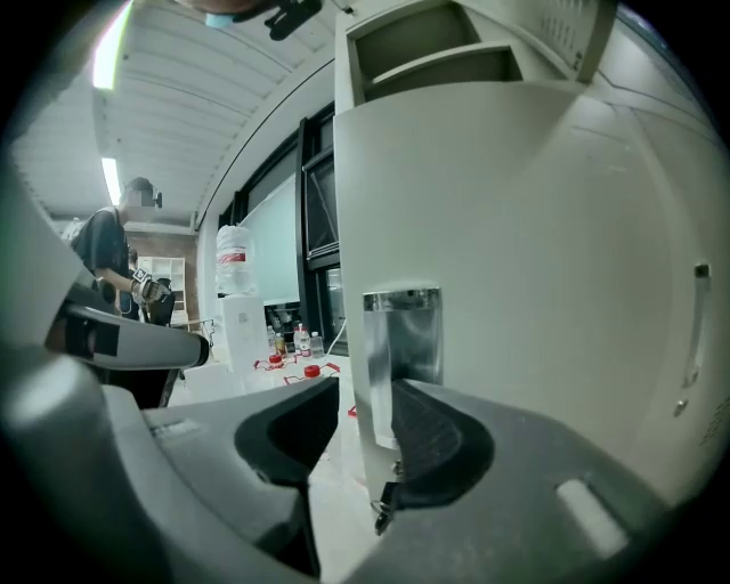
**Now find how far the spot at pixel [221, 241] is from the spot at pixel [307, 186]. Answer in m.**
I get 0.78 m.

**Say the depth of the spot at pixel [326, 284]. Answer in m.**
It's about 1.39 m away.

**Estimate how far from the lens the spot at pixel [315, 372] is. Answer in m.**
Maybe 0.63 m.

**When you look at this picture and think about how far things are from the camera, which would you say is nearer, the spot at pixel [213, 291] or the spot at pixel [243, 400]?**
The nearer one is the spot at pixel [243, 400].

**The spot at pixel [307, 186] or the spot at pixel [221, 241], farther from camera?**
The spot at pixel [307, 186] is further away.

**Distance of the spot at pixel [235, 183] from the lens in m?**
The camera is 1.97 m from the spot at pixel [235, 183].

